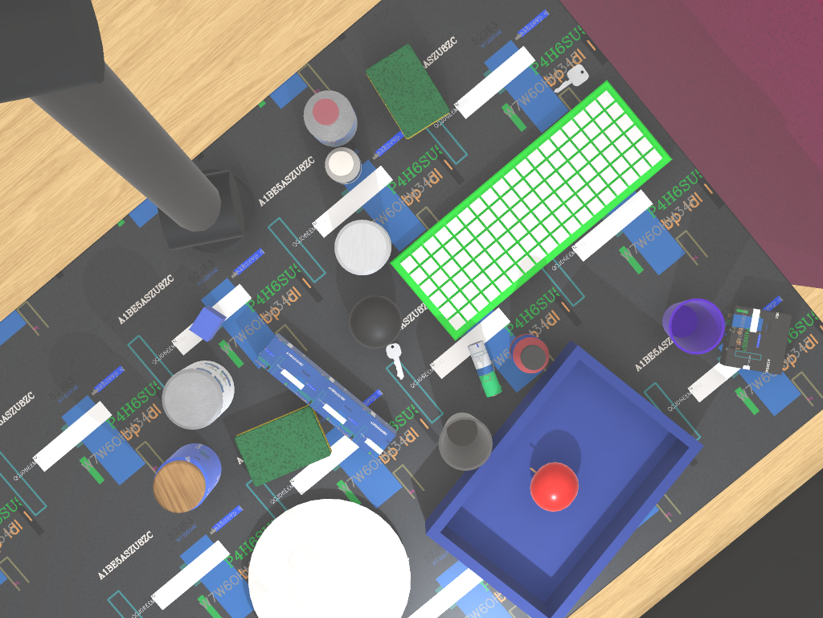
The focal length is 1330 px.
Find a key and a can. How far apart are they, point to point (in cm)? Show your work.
Key: at (395, 356), depth ≈ 170.6 cm
Can: at (198, 394), depth ≈ 160.2 cm
Gap across the image ≈ 24.0 cm
Depth gap = 170.6 - 160.2 = 10.4 cm
Distance = sqrt(gap across the image^2 + depth gap^2) = sqrt(24.0^2 + 10.4^2) = 26.2 cm
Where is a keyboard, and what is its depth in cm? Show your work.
Location: (530, 210)
Edge pixels: (423, 301), (639, 119)
Size in pixels = sqrt((639 - 423)^2 + (301 - 119)^2) = 282 px
Real size ≈ 35.6 cm
Depth = focal length * real size / size in pixels = 1330 * 35.6 / 282 = 167.9 cm
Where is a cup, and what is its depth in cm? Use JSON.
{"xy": [464, 442], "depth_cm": 171.2}
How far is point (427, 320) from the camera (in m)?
1.71
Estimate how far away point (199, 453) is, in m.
1.65
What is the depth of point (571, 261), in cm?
170.2
